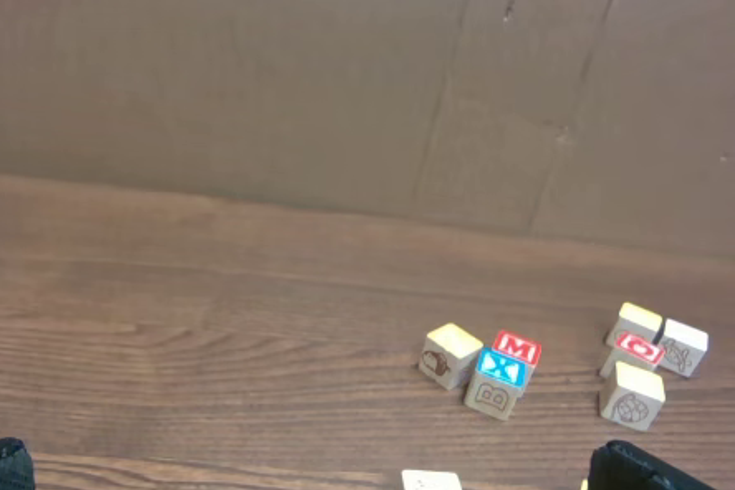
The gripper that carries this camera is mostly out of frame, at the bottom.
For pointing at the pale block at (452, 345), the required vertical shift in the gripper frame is down.
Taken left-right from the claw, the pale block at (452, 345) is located 101 mm right.
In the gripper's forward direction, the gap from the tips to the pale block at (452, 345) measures 240 mm.
